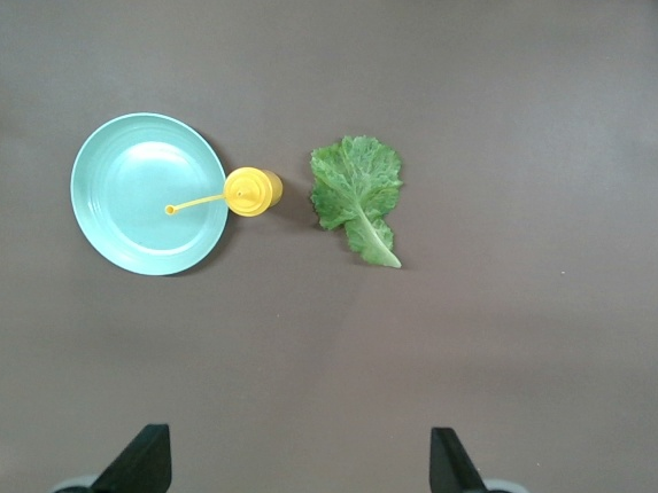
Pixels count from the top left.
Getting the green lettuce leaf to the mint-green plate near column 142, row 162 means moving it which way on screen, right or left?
left
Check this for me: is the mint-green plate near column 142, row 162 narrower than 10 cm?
no
